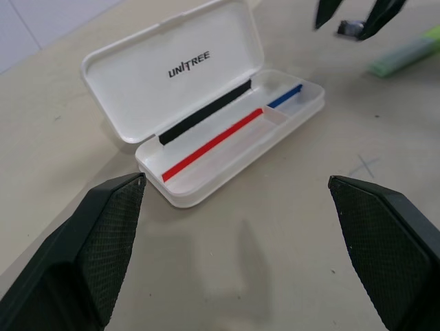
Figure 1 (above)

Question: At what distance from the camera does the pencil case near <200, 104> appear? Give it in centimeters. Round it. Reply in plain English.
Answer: From the viewpoint of this photo, the pencil case near <200, 104> is 29 cm away.

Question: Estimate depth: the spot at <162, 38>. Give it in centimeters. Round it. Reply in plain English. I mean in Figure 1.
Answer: The z-distance from the camera to the spot at <162, 38> is 25 cm.

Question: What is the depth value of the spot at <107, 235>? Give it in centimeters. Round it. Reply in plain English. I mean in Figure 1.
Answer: Measured from the camera, the spot at <107, 235> is 7 cm away.

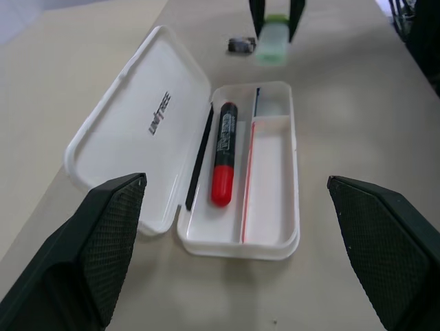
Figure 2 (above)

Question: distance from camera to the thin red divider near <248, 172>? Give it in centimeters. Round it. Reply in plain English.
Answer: The estimated depth of the thin red divider near <248, 172> from the camera is 23 cm.

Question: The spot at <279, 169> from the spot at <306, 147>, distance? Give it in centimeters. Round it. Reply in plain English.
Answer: A straight line from the spot at <279, 169> to the spot at <306, 147> would be 4 cm long.

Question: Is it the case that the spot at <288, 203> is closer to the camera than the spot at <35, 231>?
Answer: Yes

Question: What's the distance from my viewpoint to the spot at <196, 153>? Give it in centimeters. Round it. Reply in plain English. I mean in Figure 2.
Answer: The spot at <196, 153> sits 25 cm from the camera.

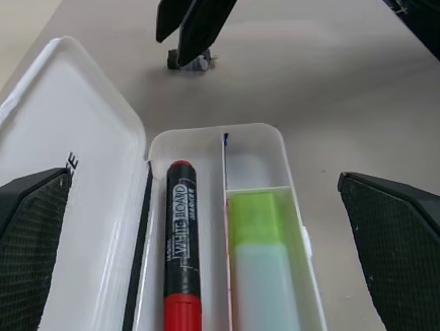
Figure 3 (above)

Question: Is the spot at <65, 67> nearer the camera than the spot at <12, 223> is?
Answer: No

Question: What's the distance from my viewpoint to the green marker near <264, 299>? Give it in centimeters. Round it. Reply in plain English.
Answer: The z-distance from the camera to the green marker near <264, 299> is 19 cm.

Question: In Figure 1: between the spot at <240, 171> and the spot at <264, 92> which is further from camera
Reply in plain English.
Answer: Depth comparison of the spot at <240, 171> and the spot at <264, 92>: the farther is the spot at <264, 92>.

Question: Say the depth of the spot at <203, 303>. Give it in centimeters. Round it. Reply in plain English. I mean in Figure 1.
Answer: From where the picture was taken, the spot at <203, 303> is about 16 cm away.

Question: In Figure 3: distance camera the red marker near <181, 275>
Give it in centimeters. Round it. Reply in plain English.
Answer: The depth at the red marker near <181, 275> is 19 cm.

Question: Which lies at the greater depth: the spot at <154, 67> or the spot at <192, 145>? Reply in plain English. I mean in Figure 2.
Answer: From the camera's viewpoint, the farther of the spot at <154, 67> and the spot at <192, 145> is the spot at <192, 145>.

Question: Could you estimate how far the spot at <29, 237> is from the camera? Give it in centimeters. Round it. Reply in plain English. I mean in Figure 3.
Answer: The distance between the lens and the spot at <29, 237> is 7 cm.

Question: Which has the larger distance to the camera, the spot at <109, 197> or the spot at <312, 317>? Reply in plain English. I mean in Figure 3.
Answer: When the spot at <109, 197> and the spot at <312, 317> are compared by camera distance, the farther is the spot at <109, 197>.

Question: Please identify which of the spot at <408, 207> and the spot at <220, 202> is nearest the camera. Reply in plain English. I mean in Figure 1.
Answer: The nearer to the camera, of the spot at <408, 207> and the spot at <220, 202>, is the spot at <408, 207>.

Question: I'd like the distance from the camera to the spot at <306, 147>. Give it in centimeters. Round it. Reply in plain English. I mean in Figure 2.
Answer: The range from the camera to the spot at <306, 147> is 24 cm.

